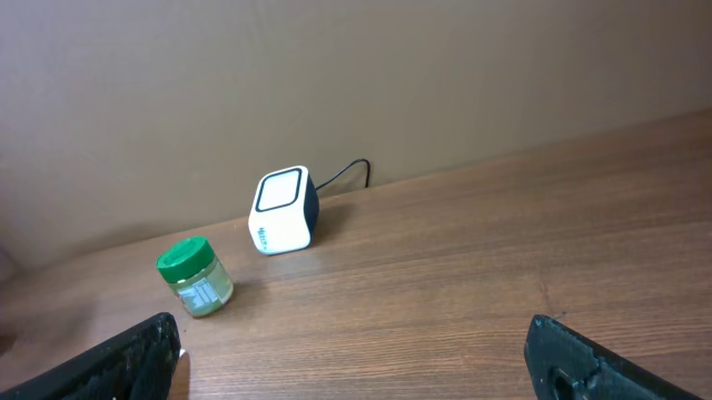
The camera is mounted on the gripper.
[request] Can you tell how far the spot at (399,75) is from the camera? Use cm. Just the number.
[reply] 55.7
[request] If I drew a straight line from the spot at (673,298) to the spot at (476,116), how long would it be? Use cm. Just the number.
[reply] 36.2
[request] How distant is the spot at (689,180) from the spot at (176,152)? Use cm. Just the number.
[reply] 76.4
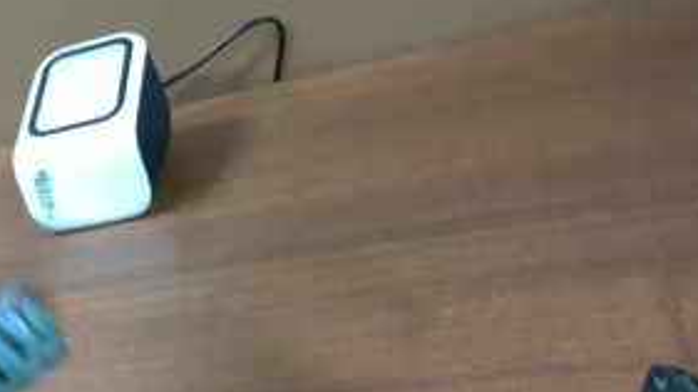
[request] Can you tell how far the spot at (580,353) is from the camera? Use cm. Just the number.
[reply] 34.2
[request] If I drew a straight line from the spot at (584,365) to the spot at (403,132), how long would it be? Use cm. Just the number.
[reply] 22.0
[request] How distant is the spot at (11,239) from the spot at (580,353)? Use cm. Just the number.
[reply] 37.7
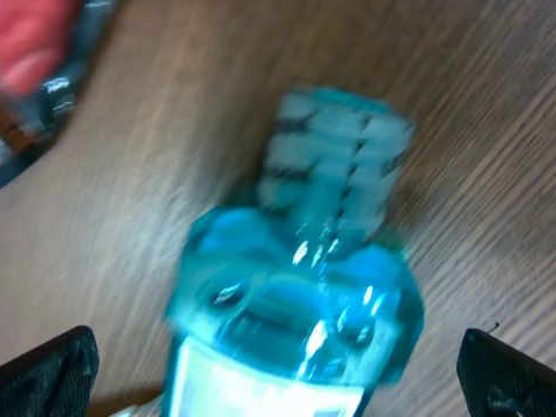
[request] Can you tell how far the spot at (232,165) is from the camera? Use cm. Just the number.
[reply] 12.1
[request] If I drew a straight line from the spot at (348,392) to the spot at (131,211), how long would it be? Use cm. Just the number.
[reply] 9.4
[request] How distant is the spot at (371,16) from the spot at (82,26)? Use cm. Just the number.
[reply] 7.7
